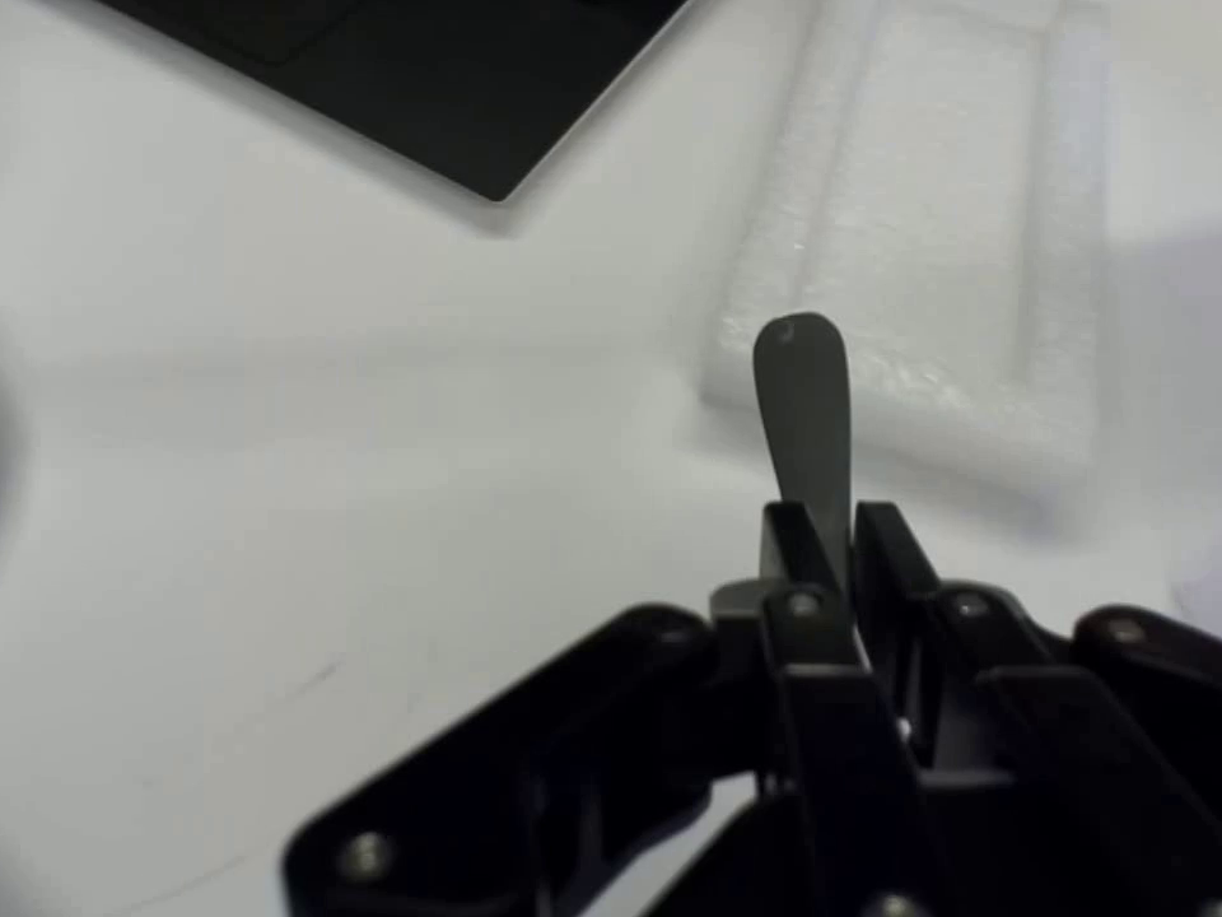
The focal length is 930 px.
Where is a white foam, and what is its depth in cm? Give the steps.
Position in the image: (943, 228)
Edge pixels: (773, 161), (1102, 265)
Span in pixels = √((1102 − 773)² + (265 − 161)²) = 345 px
Real span ≈ 11.6 cm
Depth = focal length × real span / span in pixels = 930 × 11.6 / 345 = 31.3 cm
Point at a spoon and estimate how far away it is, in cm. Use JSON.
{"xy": [805, 394], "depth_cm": 19.0}
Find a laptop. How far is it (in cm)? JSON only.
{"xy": [474, 113], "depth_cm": 33.2}
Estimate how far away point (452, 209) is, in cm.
32.0
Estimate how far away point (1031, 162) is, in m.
0.35
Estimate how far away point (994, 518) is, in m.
0.29
